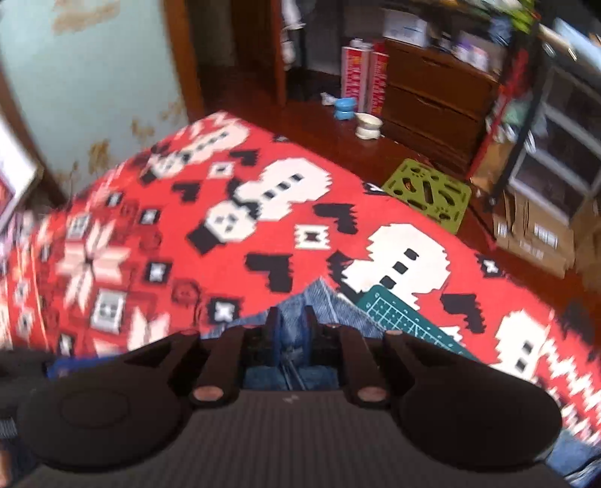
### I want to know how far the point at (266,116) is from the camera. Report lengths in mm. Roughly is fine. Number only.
1442

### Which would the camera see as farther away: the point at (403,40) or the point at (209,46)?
point at (209,46)

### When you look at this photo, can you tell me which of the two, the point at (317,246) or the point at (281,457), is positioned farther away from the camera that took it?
point at (317,246)

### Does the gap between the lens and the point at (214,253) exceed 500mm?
nope

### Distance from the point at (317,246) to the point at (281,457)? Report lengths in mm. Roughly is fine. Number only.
183

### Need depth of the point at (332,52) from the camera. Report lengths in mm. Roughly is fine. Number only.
1543

